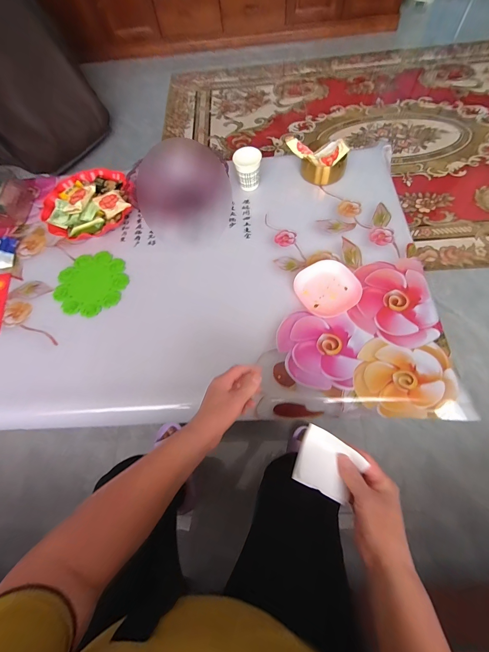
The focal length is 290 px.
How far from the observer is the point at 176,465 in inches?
13.53

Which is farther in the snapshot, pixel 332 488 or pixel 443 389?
pixel 443 389

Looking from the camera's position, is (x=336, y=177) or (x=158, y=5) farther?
(x=158, y=5)

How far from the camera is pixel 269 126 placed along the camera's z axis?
61.72 inches

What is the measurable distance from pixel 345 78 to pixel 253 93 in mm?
540

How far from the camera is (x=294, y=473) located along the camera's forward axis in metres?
0.371

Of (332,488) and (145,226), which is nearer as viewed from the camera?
(332,488)

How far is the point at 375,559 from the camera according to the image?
0.316 meters

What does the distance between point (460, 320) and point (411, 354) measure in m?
0.664

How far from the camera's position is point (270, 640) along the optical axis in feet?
0.940

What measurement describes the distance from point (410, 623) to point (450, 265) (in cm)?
119.2

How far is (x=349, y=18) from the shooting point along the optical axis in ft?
5.995

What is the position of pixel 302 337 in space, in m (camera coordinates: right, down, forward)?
(0.119, 0.024, 0.596)

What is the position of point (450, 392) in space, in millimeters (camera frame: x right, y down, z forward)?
(380, 123, 539)

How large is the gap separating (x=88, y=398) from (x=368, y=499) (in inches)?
23.46

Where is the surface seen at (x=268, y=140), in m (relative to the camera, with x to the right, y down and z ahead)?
(0.125, -0.962, 1.515)

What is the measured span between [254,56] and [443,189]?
1.552 m

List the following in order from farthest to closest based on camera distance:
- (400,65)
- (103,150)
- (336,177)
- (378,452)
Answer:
(400,65)
(103,150)
(378,452)
(336,177)

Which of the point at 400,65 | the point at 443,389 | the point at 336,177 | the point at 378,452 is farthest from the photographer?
the point at 400,65

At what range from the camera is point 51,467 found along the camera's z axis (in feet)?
3.041

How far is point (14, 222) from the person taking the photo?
2.523 ft

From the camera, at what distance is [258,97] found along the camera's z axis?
1.691m

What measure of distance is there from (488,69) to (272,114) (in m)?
1.273
